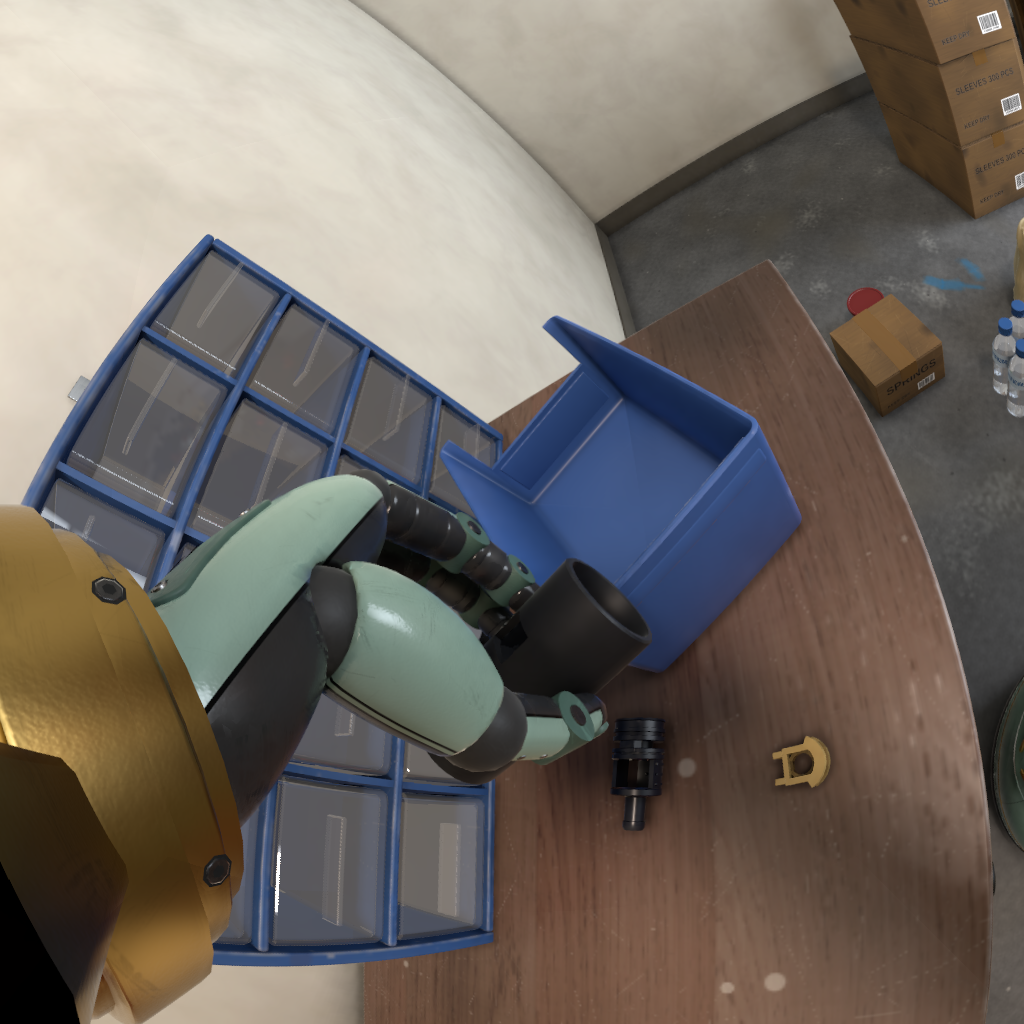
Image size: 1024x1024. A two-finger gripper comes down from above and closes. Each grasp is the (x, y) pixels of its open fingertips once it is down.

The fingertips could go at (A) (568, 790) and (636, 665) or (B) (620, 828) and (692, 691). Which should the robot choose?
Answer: B

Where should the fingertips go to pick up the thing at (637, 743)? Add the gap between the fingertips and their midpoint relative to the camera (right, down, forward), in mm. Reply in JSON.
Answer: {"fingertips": [[610, 763], [692, 753]], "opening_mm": 47, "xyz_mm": [70, 125, 230]}

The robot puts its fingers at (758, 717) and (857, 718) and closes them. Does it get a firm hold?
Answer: No

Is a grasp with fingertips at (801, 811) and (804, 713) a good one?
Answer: Yes

